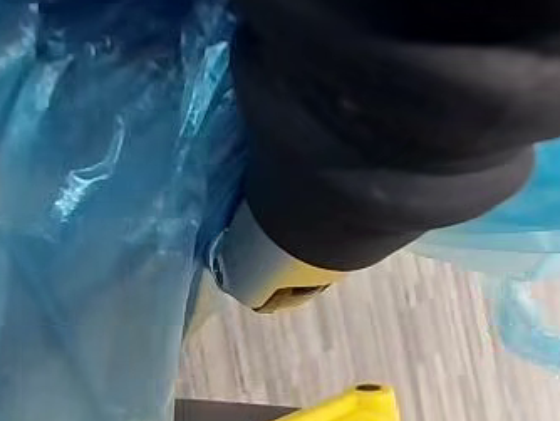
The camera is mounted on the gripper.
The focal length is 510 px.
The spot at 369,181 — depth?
7.4 cm
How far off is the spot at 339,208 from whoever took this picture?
8.0 cm
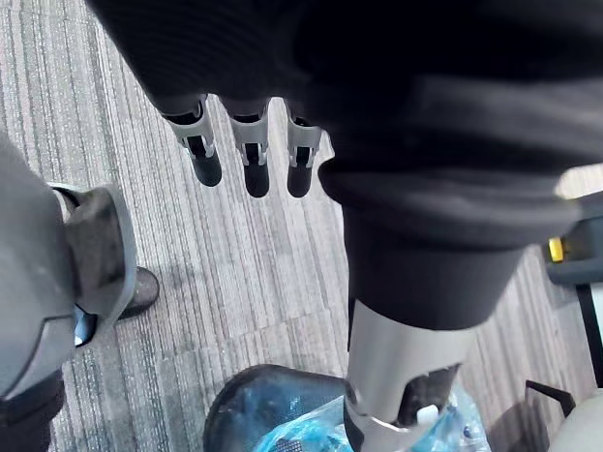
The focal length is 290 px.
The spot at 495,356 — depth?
74.2 cm
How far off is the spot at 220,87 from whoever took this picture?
7.6 cm
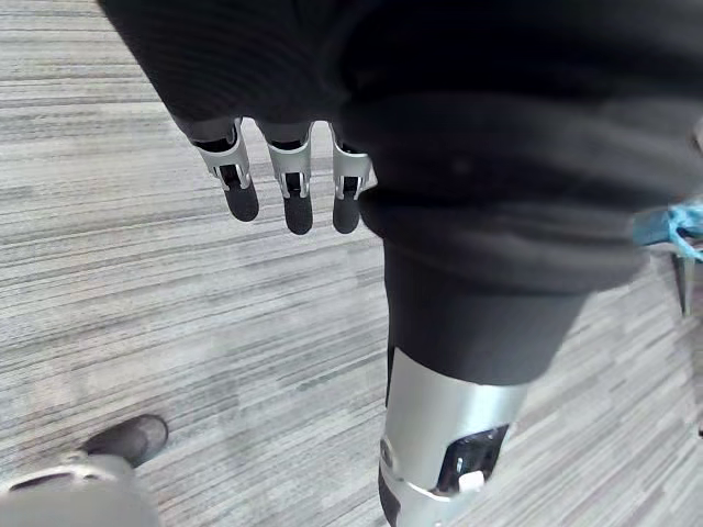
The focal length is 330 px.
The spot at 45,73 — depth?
51.8 cm
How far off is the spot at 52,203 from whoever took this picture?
49.2 cm
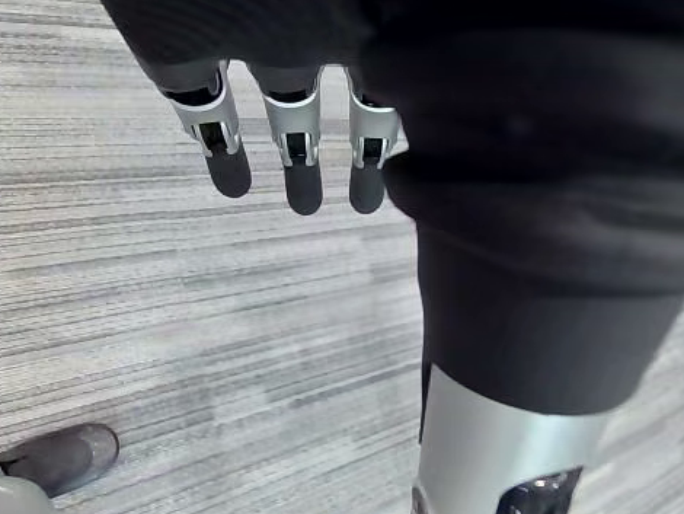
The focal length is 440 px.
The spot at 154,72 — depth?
9.6 cm
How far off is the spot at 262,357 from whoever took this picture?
60.9 cm
